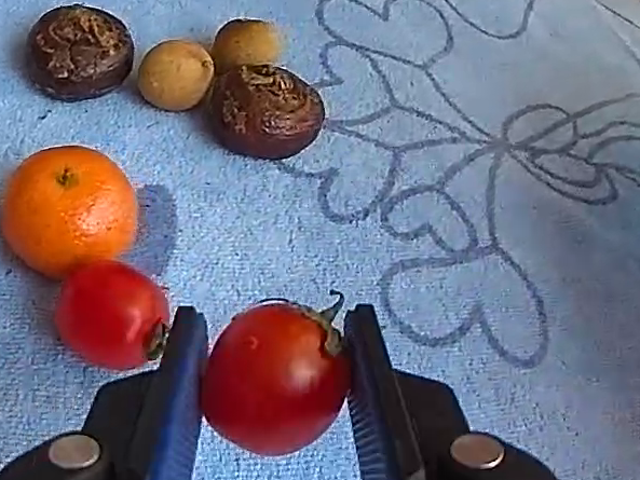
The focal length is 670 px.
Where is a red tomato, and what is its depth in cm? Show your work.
Position in the image: (110, 312)
Opposite edges: (99, 366), (125, 263)
Span in pixels = √((125 - 99)² + (366 - 263)²) = 106 px
Real span ≈ 2.7 cm
Depth = focal length · real span / span in pixels = 670 · 2.7 / 106 = 17.1 cm
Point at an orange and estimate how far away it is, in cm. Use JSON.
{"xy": [68, 209], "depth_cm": 17.1}
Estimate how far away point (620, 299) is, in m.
0.229
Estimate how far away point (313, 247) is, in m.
0.217
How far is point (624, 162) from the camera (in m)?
0.294
